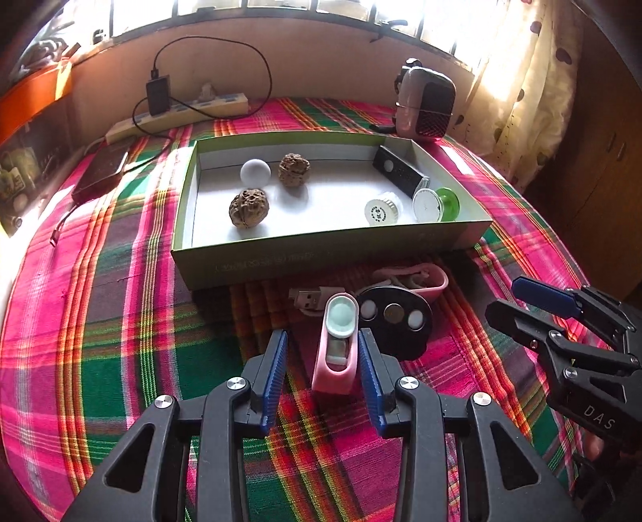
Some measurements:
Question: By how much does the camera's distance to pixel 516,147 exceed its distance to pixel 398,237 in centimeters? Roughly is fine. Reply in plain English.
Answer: Pixel 516,147 is more remote from the camera than pixel 398,237 by 38 centimeters.

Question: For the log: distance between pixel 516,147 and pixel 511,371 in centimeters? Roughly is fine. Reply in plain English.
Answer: From pixel 516,147 to pixel 511,371 it is 80 centimeters.

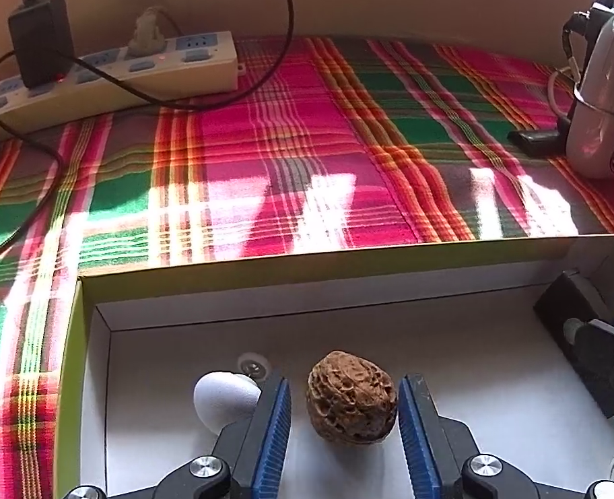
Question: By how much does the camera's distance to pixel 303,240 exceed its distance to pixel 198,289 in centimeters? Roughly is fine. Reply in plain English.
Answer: Pixel 303,240 is more remote from the camera than pixel 198,289 by 5 centimeters.

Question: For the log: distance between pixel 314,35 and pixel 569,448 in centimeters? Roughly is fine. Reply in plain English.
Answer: From pixel 314,35 to pixel 569,448 it is 41 centimeters.

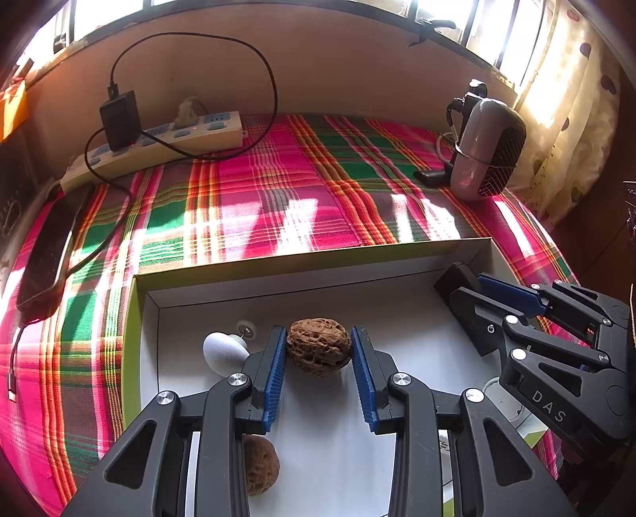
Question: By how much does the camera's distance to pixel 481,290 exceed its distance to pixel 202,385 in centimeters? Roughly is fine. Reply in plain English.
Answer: Pixel 481,290 is more remote from the camera than pixel 202,385 by 3 centimeters.

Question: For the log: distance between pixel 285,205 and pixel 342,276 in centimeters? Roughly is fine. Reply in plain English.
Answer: From pixel 285,205 to pixel 342,276 it is 8 centimeters.

